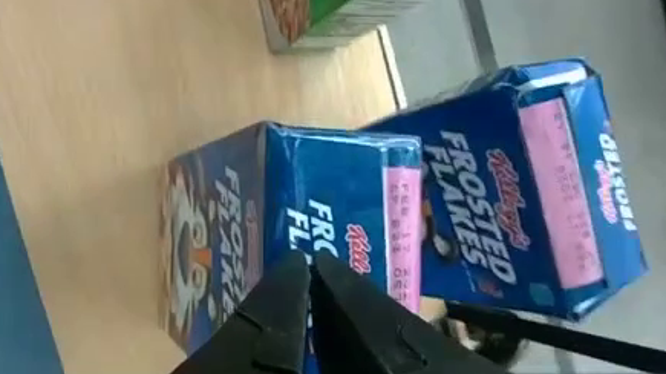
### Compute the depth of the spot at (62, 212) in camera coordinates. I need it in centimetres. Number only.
19

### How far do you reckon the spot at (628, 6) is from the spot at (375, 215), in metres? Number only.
2.20

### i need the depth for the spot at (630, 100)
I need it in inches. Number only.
75

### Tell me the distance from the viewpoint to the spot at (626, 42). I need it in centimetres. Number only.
192

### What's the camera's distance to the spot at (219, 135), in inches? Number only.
9

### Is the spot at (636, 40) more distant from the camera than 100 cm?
Yes.

